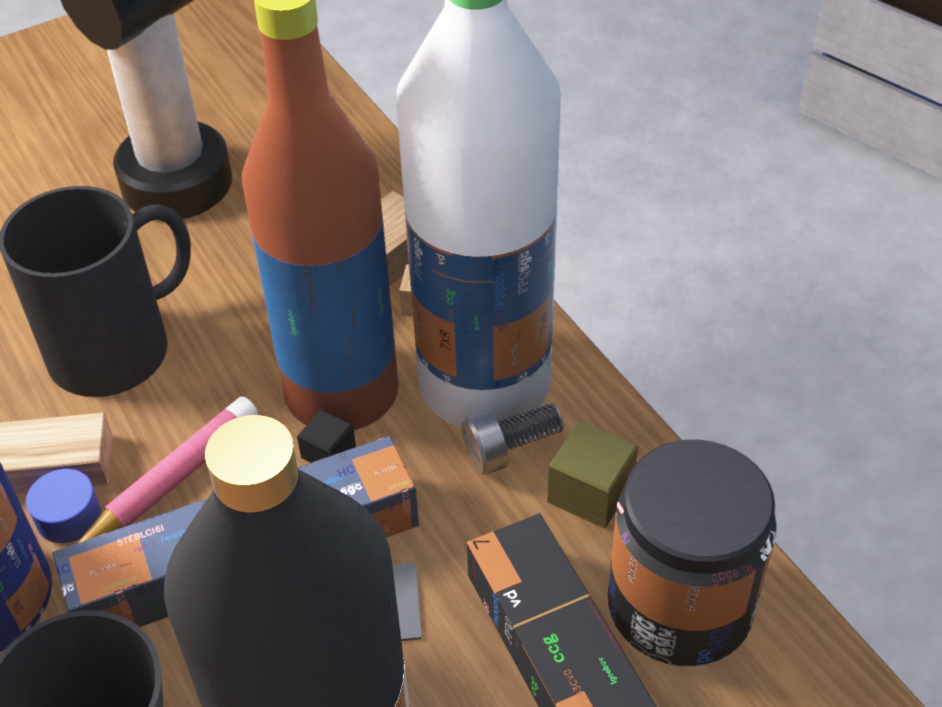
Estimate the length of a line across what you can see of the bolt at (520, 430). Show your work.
Physical span ≈ 6.2 cm
Edges: (467, 448), (561, 417)
Span in pixels = √((561 − 467)² + (448 − 417)²) = 99 px
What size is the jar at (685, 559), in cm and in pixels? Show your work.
Physical span ≈ 12.6 cm
Edges: (659, 660), (716, 443)
Span in pixels = √((716 − 659)² + (660 − 443)²) = 224 px
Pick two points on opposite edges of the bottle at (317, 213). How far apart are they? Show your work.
Physical span ≈ 7.4 cm
Edges: (249, 220), (381, 207)
Span in pixels = √((381 − 249)² + (220 − 207)²) = 133 px
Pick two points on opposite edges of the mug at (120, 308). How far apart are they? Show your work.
Physical span ≈ 13.4 cm
Edges: (72, 186), (148, 378)
Span in pixels = √((148 − 72)² + (378 − 186)²) = 206 px
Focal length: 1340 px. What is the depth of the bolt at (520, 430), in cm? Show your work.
Distance = focal length × physical span / span in pixels = 1340 × 6.2 / 99 = 83.9 cm
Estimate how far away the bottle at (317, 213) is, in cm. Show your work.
Distance = focal length × physical span / span in pixels = 1340 × 7.4 / 133 = 74.6 cm
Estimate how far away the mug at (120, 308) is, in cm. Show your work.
Distance = focal length × physical span / span in pixels = 1340 × 13.4 / 206 = 87.2 cm
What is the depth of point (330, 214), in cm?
72.1
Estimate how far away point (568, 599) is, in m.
0.730
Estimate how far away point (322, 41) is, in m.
2.477
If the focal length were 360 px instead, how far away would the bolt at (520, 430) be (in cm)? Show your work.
Distance = focal length × physical span / span in pixels = 360 × 6.2 / 99 = 22.5 cm
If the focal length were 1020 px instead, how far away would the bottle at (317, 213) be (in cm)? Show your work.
Distance = focal length × physical span / span in pixels = 1020 × 7.4 / 133 = 56.8 cm
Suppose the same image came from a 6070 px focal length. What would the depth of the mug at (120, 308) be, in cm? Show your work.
Distance = focal length × physical span / span in pixels = 6070 × 13.4 / 206 = 394.8 cm
